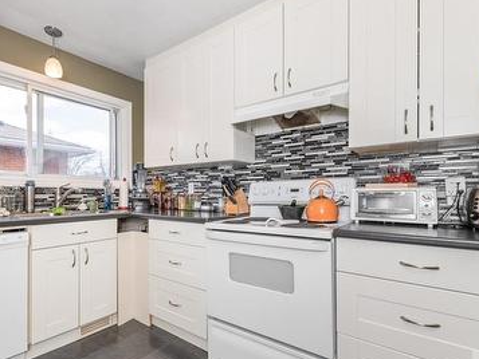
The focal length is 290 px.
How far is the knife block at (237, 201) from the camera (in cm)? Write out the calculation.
Edge pixels: (239, 188), (239, 215)
True span ≈ 23.3 cm
Apparent span = 215 − 188 = 27 px
Distance from the camera = focal length × true span ÷ apparent span = 290 × 23.3 ÷ 27 = 250.3 cm
